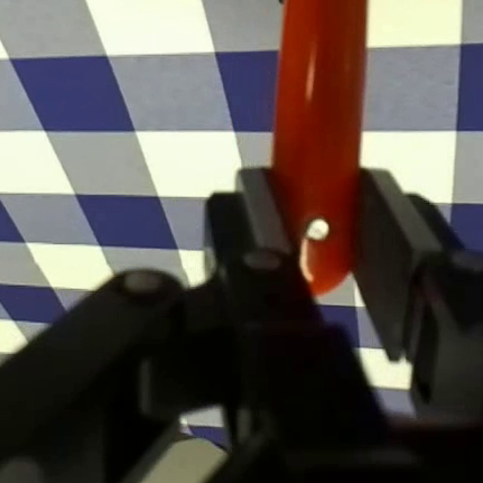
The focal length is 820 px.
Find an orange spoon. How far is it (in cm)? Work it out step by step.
Position in the image: (325, 44)
Opposite edges: (283, 9), (368, 13)
Apparent size = sqrt((368 - 283)**2 + (13 - 9)**2) = 85 px
Real size ~ 1.6 cm
Depth = focal length * real size / apparent size = 820 * 1.6 / 85 = 15.4 cm
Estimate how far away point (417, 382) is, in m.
0.14
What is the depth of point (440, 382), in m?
0.12
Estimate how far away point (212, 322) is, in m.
0.12
